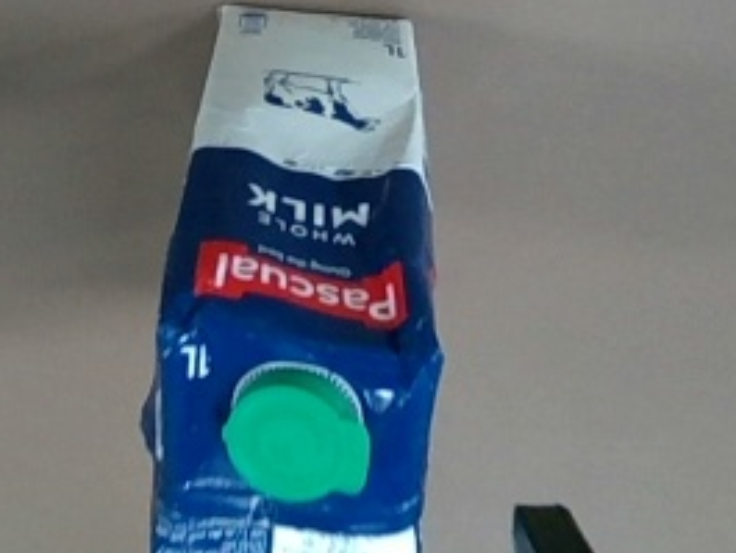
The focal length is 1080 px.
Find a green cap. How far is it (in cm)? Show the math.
Pixel: (295, 434)
Endpoints: (223, 433), (365, 433)
Apparent span = 365 - 223 = 142 px
True span ≈ 3.4 cm
Distance from the camera = focal length × true span / apparent span = 1080 × 3.4 / 142 = 25.9 cm
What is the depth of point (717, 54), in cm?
42.3
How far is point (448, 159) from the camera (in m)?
0.449
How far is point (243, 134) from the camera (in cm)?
33.3
